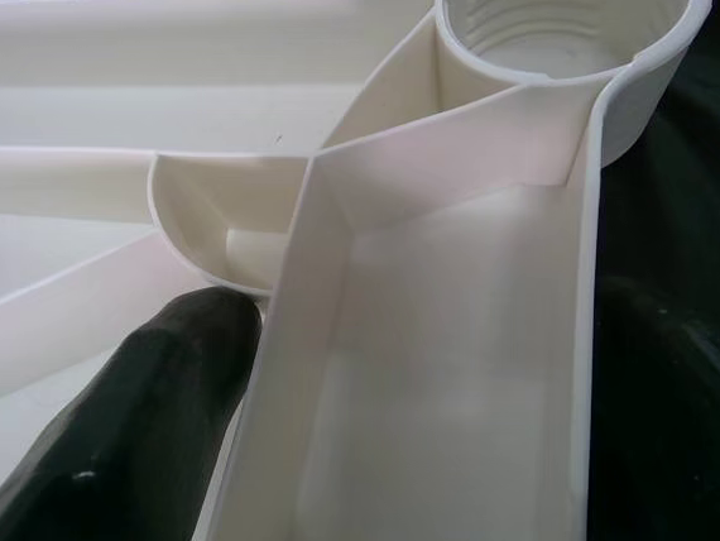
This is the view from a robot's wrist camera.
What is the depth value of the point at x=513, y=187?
11.2 cm.
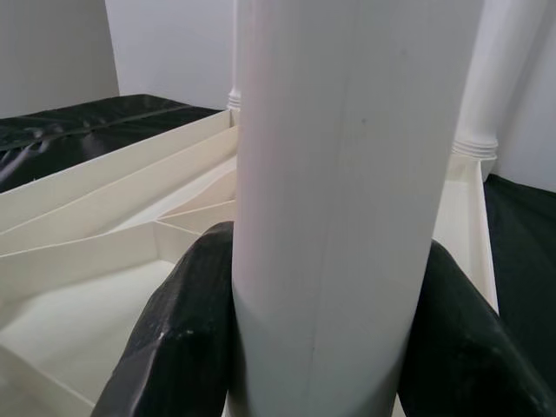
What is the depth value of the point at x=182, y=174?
33.7 cm.
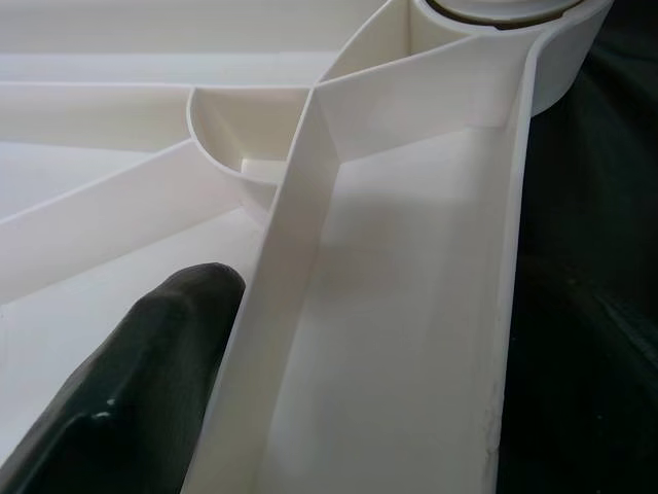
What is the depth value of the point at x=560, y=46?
9.4 cm.
